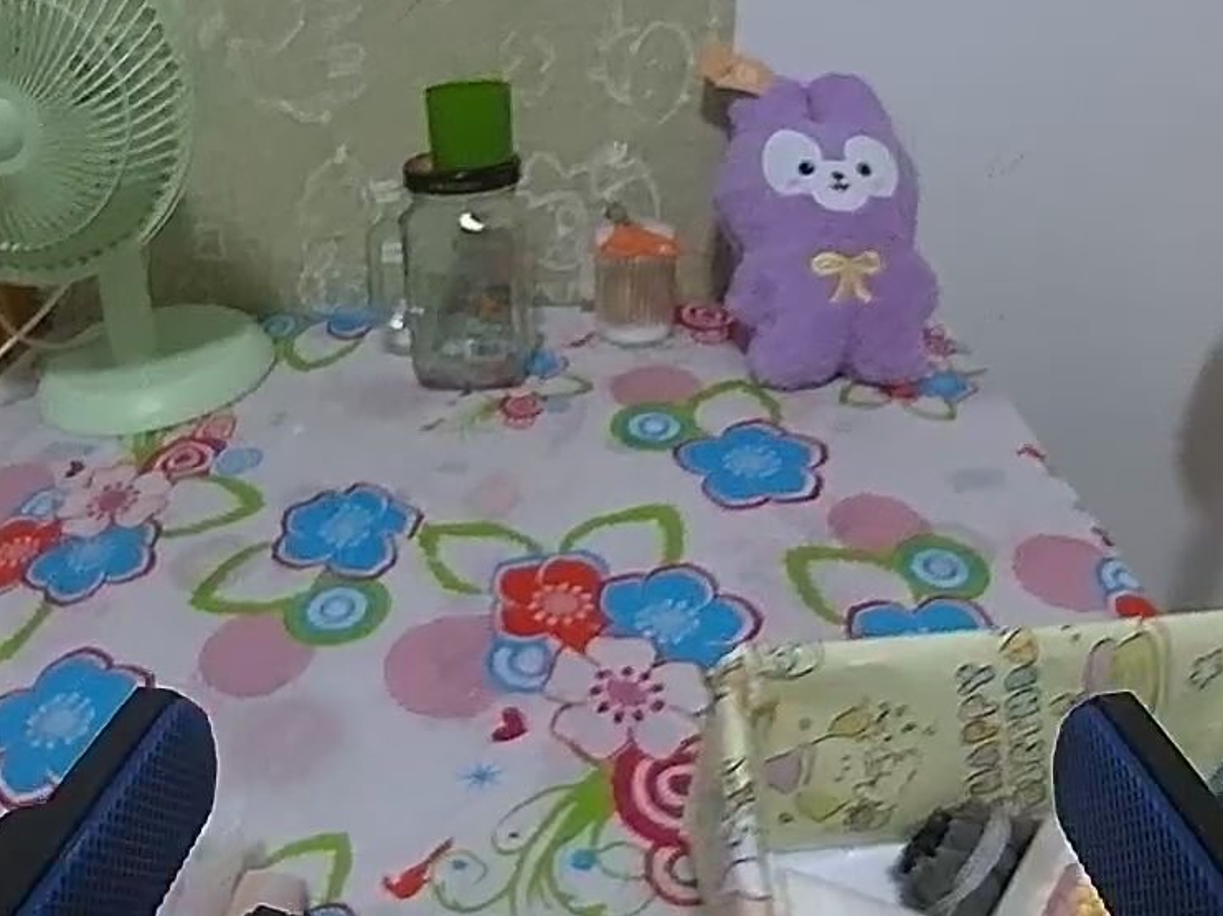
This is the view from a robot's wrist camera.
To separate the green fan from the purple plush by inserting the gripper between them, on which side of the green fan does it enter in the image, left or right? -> right
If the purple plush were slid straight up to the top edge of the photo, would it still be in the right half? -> yes
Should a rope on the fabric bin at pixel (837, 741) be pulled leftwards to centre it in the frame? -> yes
